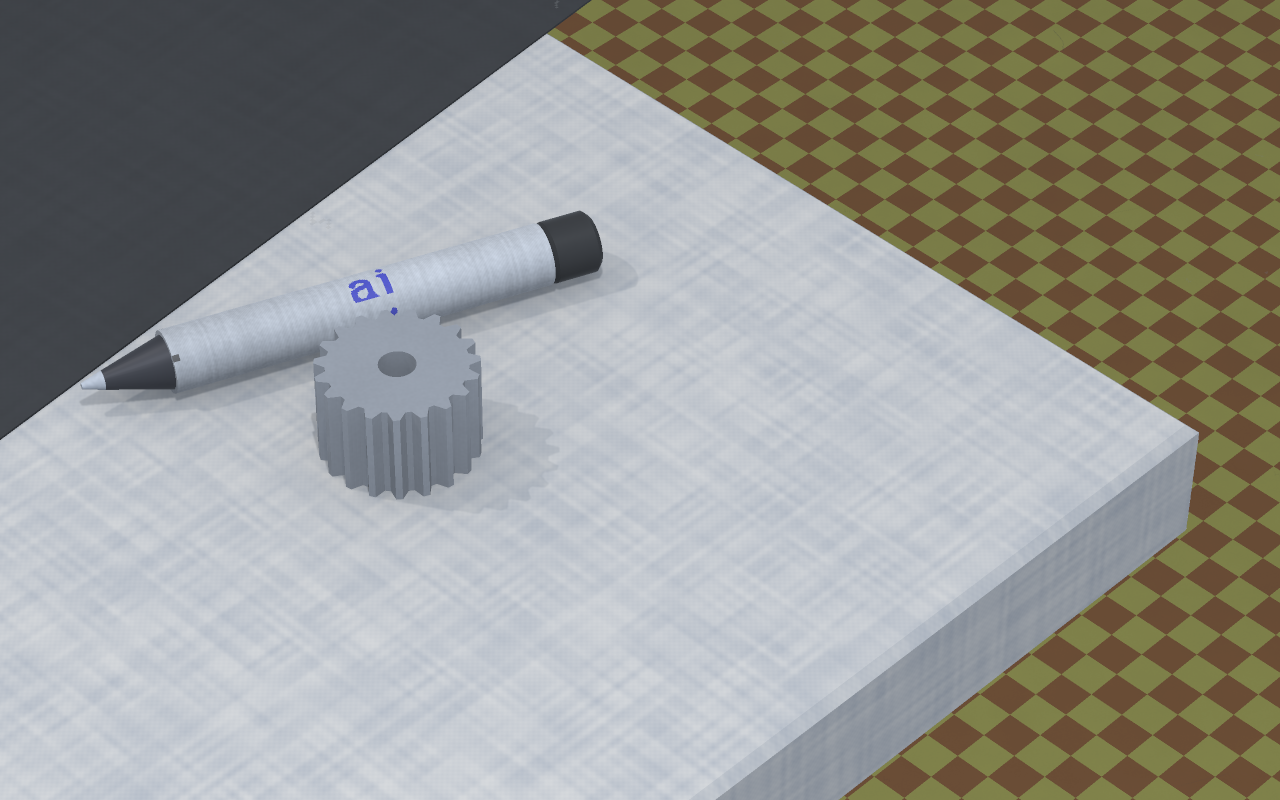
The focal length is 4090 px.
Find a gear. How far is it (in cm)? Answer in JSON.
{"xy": [398, 403], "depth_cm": 74.4}
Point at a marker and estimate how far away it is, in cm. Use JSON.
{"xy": [354, 297], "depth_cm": 77.8}
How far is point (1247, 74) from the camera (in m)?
2.116
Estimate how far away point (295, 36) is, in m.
0.857
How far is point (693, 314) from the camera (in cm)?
79.3
